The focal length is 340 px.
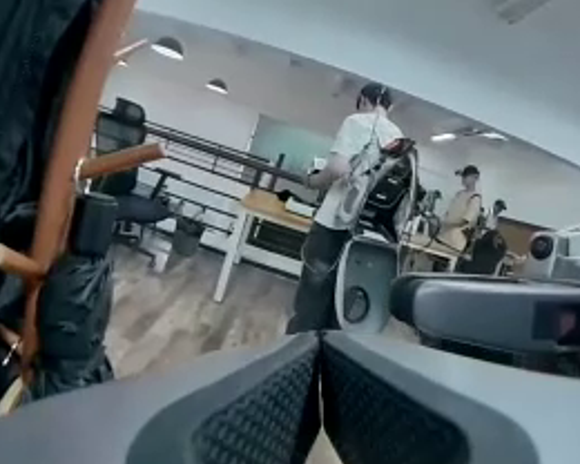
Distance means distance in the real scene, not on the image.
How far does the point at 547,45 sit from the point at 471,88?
113.2 centimetres

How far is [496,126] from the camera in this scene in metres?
3.012

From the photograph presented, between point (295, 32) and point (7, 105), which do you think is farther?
point (295, 32)

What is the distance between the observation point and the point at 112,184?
2257 millimetres

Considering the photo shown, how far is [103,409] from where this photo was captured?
66mm

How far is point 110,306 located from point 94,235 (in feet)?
0.243

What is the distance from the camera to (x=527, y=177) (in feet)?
12.457

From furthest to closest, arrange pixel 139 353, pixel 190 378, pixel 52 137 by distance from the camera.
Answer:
pixel 139 353, pixel 52 137, pixel 190 378

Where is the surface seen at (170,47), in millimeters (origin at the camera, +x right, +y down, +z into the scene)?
(-1543, -2263, 3718)

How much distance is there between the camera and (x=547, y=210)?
383.7 centimetres

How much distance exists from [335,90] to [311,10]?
3.624ft

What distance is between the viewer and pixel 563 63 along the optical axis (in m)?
2.764

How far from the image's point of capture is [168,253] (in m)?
2.941

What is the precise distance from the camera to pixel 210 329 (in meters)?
2.059

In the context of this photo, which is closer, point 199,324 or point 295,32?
point 199,324

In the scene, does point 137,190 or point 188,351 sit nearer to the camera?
point 188,351

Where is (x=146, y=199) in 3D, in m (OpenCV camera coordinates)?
(-1.141, -0.233, 2.571)

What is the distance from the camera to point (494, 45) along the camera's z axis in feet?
9.098

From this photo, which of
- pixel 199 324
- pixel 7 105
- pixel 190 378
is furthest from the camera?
pixel 199 324

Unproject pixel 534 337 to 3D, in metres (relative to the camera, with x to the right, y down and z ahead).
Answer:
(0.117, 0.056, 0.142)

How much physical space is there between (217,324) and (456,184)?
11.107 ft

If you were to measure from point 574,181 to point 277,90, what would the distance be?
419.3 cm

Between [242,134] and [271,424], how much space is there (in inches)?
160.58
